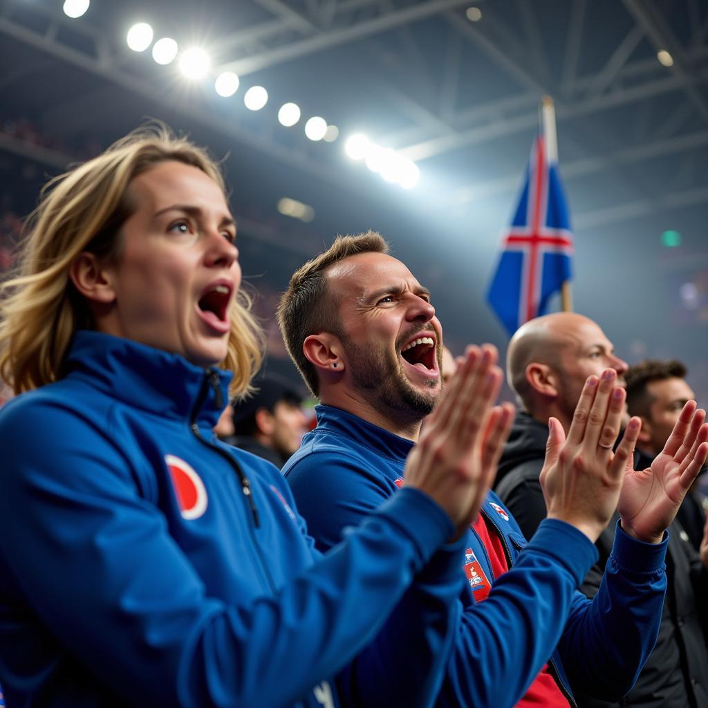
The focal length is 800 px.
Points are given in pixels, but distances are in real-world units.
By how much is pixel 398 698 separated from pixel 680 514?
3035mm

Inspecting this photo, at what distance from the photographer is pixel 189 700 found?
86 centimetres

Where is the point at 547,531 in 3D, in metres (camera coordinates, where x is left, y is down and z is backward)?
(-0.31, 0.29, -1.31)

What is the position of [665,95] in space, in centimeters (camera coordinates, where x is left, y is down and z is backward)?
(-452, -376, -1166)

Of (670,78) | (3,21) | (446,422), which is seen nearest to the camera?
(446,422)

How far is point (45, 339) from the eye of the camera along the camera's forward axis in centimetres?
121

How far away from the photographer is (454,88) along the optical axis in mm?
10664

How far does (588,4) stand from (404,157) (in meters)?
4.06

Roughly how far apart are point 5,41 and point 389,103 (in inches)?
205

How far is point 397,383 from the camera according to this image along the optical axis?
1.85 meters

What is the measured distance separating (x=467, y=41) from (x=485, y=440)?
10.0 metres

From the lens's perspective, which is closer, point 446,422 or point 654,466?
point 446,422

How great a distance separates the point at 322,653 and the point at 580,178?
48.1ft

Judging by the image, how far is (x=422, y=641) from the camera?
3.55 feet

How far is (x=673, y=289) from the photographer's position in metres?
18.6

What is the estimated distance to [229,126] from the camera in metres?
10.4

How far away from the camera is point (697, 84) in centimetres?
1045

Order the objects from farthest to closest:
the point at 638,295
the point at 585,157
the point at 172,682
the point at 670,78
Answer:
the point at 638,295 > the point at 585,157 > the point at 670,78 > the point at 172,682

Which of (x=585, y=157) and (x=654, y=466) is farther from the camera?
(x=585, y=157)

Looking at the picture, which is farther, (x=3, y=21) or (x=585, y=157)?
(x=585, y=157)

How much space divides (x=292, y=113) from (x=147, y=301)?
1042 centimetres

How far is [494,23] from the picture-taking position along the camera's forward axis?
9414 mm

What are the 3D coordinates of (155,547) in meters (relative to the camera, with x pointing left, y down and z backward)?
(0.23, 0.22, -0.93)
